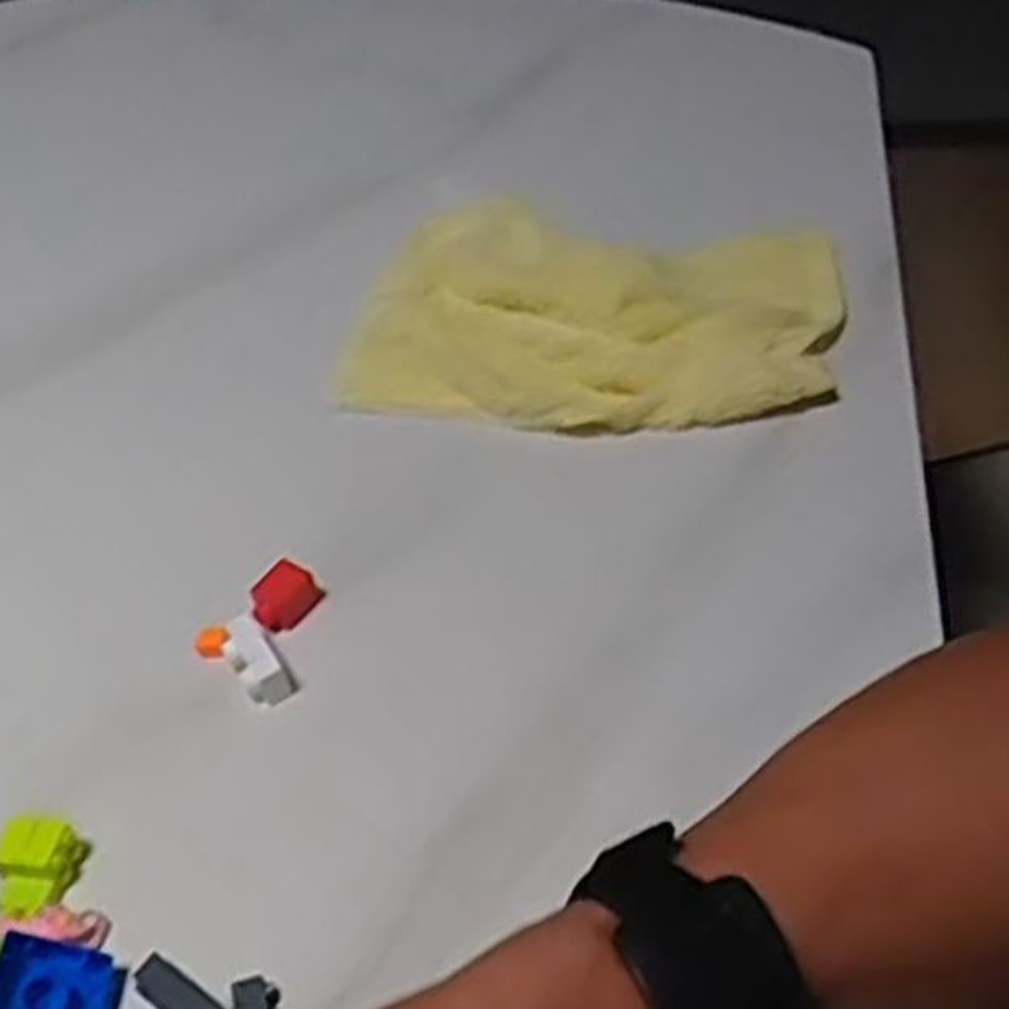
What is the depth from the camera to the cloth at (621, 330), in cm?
57.9
